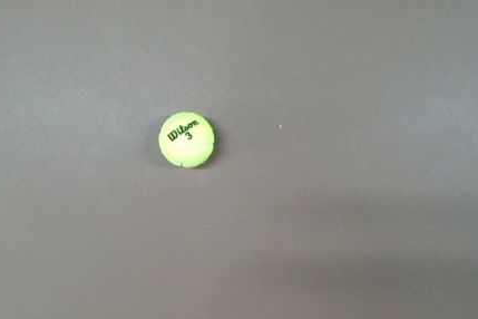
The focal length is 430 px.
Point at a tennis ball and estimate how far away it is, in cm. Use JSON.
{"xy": [187, 138], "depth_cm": 51.8}
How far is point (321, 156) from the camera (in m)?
0.575
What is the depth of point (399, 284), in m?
0.599
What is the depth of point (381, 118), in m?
0.565
